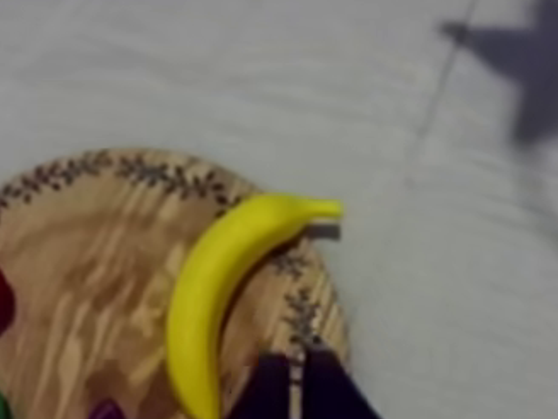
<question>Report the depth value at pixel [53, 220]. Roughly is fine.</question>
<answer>46 centimeters or so.</answer>
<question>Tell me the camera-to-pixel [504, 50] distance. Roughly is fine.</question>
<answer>50 centimeters or so.</answer>
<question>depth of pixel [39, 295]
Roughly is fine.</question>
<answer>Around 44 centimeters.</answer>
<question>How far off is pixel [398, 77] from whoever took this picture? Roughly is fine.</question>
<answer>Looks like 49 centimeters.</answer>
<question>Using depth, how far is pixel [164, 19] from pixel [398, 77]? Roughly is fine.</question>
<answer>That's roughly 22 centimeters.</answer>
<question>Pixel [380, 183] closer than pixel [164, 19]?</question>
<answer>Yes.</answer>
